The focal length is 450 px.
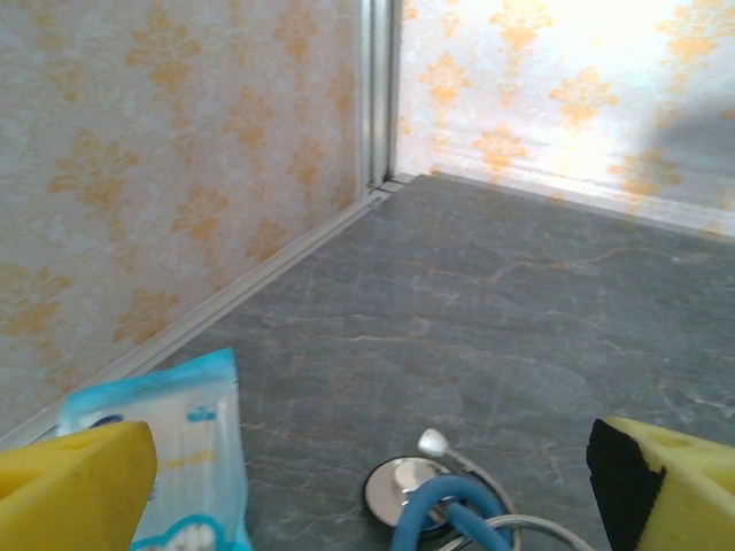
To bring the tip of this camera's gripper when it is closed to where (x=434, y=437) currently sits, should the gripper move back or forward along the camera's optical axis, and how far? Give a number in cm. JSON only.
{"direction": "forward", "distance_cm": 11.9}

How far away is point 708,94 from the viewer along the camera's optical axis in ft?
1.236

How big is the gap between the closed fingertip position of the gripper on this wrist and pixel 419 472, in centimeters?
12.0

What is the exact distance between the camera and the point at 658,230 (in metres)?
0.413

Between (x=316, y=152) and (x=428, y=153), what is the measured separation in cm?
14.4

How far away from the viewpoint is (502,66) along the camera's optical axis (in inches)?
17.80

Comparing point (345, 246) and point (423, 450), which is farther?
point (345, 246)

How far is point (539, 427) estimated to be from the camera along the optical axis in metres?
0.237

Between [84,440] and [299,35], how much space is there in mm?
412

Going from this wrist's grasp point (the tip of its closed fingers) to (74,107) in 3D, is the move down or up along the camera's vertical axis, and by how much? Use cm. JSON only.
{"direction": "up", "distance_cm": 13.7}

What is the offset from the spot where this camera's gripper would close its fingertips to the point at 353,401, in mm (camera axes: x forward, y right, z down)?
(160, -6, 35)

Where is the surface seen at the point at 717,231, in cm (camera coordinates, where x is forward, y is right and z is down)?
(41.1, 32.7, -4.2)

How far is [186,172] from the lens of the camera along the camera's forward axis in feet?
1.155

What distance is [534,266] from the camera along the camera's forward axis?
0.365m

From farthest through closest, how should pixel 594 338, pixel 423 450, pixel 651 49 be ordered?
pixel 651 49 > pixel 594 338 > pixel 423 450

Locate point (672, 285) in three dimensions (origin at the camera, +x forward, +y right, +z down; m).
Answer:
(0.343, 0.238, 0.007)

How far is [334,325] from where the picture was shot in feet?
1.007

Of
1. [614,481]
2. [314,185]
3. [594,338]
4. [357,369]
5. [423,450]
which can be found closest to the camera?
[614,481]

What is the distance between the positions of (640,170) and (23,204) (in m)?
0.498

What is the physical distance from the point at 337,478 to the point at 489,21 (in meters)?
0.434

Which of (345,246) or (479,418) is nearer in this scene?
(479,418)

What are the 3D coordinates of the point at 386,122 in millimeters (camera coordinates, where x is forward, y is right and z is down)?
(533, 29, -182)

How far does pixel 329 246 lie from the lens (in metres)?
0.393

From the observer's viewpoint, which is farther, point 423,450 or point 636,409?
point 636,409

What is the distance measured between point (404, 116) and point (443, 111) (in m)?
0.051

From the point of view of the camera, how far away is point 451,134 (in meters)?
0.517

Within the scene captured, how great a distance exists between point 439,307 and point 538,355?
0.074 meters
